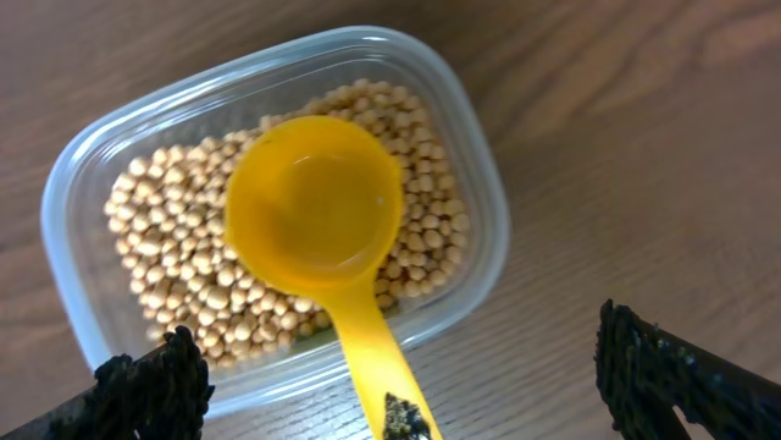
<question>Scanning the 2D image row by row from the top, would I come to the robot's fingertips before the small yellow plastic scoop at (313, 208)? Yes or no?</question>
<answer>No.</answer>
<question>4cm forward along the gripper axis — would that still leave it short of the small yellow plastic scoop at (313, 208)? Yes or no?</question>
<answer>yes</answer>
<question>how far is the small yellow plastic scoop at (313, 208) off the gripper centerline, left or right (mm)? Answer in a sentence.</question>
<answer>The left-right offset of the small yellow plastic scoop at (313, 208) with respect to the end effector is 30mm left.</answer>
